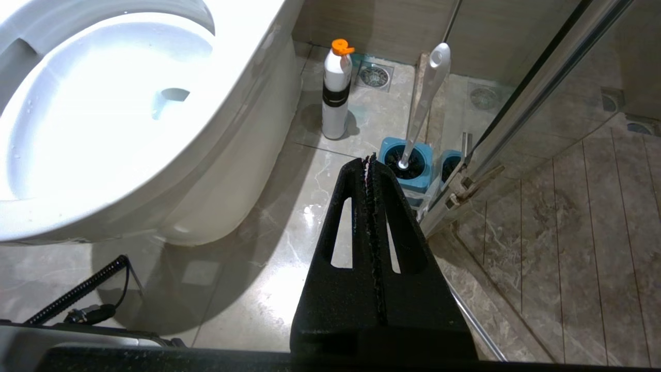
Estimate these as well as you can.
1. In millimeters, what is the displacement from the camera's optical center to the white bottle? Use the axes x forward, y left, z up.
656, -19, 236
